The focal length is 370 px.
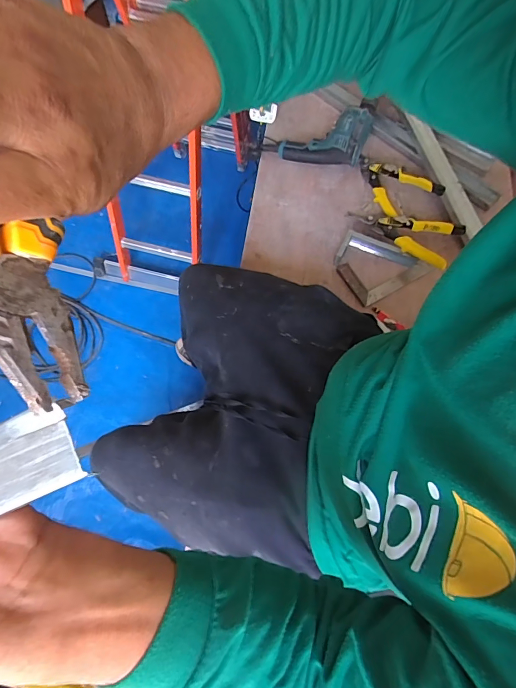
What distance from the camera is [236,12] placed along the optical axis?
223mm

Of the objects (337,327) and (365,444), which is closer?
(365,444)

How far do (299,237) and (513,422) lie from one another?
65.2cm

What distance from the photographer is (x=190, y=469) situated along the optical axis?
53.0cm

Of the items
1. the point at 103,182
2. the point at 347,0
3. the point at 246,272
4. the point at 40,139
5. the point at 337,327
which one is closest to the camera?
the point at 40,139

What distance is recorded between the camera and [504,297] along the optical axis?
252 mm

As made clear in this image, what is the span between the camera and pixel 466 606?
20.9 cm

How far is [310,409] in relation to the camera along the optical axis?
0.511 meters

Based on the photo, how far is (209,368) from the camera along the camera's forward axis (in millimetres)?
680

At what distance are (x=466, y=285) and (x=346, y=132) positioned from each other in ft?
2.187

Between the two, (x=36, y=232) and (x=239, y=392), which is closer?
(x=36, y=232)

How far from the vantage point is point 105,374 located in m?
1.397

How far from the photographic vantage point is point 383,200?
82.0 cm

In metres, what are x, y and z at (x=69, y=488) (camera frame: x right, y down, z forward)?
(-0.650, 0.498, 1.278)

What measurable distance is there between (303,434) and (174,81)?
40.8 cm

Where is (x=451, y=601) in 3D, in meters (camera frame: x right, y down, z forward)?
(0.114, 0.152, 0.219)

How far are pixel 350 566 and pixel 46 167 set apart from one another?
1.646 ft

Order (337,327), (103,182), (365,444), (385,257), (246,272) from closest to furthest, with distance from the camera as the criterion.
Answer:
(103,182)
(365,444)
(337,327)
(246,272)
(385,257)

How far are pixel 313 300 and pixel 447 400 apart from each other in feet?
1.179

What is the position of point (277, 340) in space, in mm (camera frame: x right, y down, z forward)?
(30, -5, 580)

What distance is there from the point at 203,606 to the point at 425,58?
0.394 m

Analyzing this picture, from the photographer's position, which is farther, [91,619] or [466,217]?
[466,217]

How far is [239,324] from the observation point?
0.608 m
